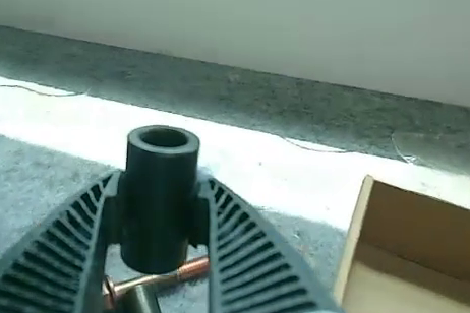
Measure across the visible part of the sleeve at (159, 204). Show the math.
Real size ≈ 4.1 cm
Endpoints: (157, 125), (161, 273)
Size in pixels = √((161 − 157)² + (273 − 125)²) = 148 px
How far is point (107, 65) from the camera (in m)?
0.489
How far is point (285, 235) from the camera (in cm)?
29.1
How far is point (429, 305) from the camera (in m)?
0.249
